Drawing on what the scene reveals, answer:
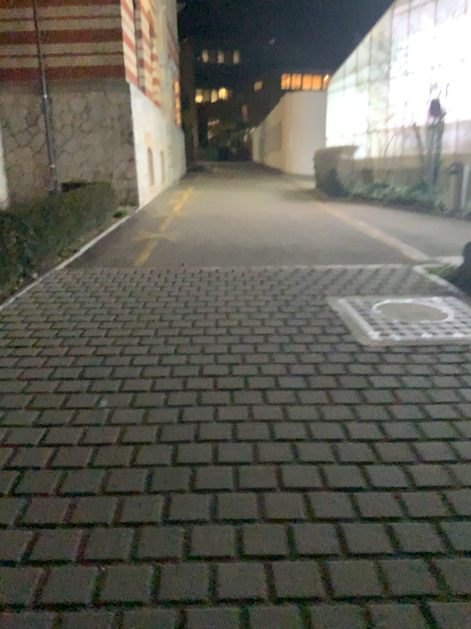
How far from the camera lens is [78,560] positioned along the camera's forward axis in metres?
1.92

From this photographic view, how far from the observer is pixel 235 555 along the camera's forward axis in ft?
6.37

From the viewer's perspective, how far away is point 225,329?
435 centimetres

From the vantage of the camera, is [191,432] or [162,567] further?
[191,432]

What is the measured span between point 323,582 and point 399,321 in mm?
3027

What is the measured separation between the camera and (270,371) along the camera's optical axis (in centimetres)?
356

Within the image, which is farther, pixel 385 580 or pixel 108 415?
pixel 108 415

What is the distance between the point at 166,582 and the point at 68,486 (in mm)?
733

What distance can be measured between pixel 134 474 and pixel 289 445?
79 centimetres

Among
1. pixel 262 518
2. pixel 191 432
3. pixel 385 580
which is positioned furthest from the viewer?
pixel 191 432

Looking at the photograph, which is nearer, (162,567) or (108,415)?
(162,567)

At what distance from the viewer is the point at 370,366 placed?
3.63 metres

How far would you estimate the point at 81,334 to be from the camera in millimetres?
4207

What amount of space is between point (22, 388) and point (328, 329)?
7.80 ft

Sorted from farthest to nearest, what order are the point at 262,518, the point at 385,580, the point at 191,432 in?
the point at 191,432 → the point at 262,518 → the point at 385,580

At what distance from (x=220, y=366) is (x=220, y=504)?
1469 millimetres

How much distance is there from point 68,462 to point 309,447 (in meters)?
1.18

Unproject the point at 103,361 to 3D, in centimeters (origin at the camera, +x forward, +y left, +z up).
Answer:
(369, 92, -38)

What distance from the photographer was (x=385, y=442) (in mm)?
2701

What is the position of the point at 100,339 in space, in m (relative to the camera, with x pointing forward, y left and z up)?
(4.10, 1.04, -0.24)

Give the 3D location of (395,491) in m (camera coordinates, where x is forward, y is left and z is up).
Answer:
(2.31, -0.70, -0.81)

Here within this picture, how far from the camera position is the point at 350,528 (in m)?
2.09

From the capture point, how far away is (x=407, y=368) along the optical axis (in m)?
3.59
